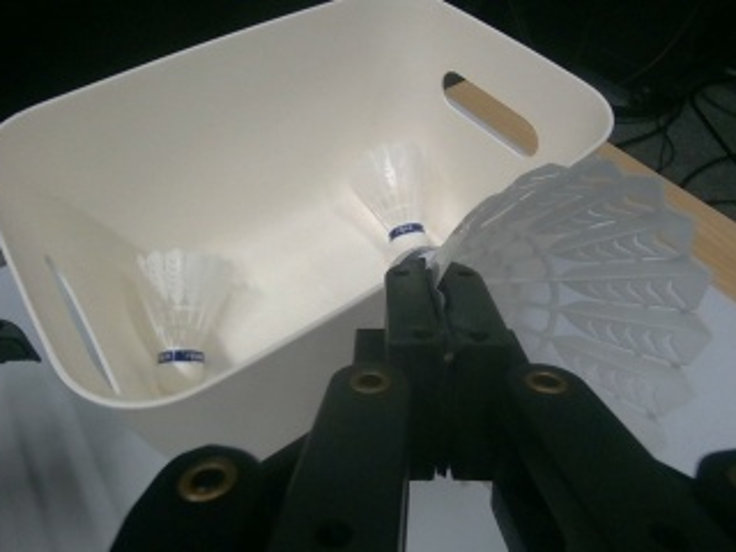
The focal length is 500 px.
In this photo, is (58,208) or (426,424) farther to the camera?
(58,208)

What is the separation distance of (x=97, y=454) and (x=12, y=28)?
3.420 ft

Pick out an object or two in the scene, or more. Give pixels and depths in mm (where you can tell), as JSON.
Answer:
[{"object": "shuttlecock", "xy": [585, 286]}, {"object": "white bin", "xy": [272, 173], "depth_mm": 351}]

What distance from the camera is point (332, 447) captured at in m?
0.060

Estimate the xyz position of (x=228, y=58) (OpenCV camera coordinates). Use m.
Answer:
(-0.078, -0.122, 0.281)

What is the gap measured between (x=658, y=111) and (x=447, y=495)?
1638 mm

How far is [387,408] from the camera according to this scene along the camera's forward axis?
67 mm

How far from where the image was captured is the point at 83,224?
0.926 ft

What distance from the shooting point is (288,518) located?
0.166 ft

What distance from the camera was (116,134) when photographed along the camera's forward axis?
26.9cm

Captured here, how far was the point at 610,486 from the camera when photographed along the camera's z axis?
5.3 cm

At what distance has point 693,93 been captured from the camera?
61.50 inches

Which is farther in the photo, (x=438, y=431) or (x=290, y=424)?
(x=290, y=424)

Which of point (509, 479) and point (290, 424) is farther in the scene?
point (290, 424)

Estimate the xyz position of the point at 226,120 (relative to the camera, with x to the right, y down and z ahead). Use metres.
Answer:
(-0.086, -0.095, 0.305)

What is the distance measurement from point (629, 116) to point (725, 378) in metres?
1.444

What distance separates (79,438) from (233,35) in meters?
0.246

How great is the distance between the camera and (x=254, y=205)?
35.9 cm
